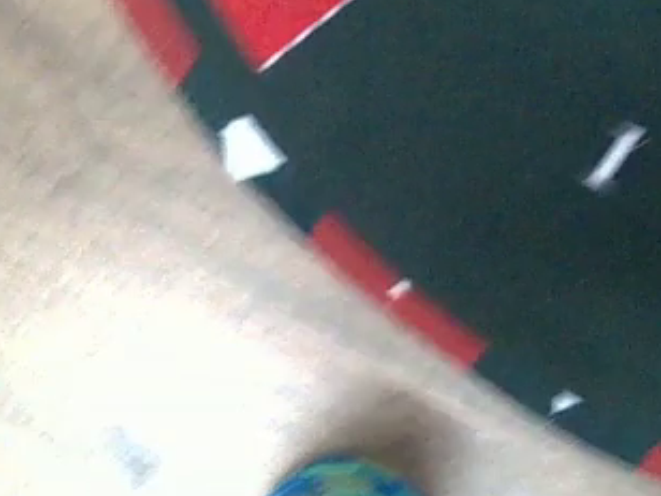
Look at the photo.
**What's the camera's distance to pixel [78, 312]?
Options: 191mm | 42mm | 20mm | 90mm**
191mm

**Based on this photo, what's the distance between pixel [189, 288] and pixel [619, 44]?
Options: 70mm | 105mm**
105mm

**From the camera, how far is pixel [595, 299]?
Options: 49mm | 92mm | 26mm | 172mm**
172mm

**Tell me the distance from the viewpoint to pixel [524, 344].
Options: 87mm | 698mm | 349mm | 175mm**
175mm

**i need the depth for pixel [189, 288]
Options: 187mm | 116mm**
187mm

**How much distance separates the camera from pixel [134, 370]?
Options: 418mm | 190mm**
190mm

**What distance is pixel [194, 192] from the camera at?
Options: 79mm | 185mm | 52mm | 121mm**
185mm

